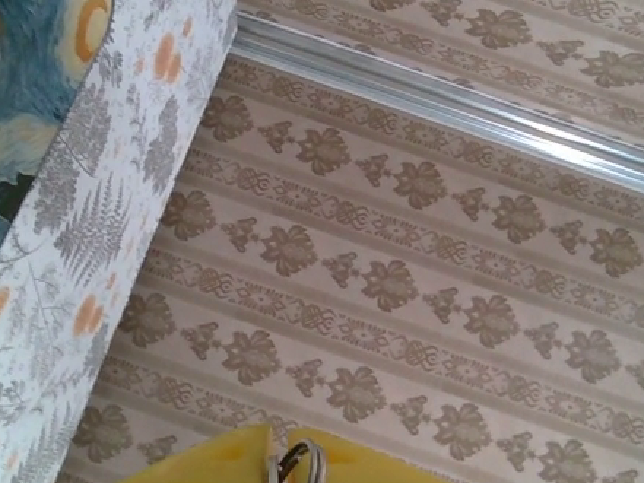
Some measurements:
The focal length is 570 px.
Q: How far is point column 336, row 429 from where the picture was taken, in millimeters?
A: roughly 684 mm
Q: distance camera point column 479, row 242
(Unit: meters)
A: roughly 0.760 m
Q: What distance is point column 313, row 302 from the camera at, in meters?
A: roughly 0.713 m
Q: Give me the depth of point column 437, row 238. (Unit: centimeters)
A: roughly 75.4 cm
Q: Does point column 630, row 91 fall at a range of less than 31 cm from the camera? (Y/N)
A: N
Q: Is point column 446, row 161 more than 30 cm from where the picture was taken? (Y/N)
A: Y
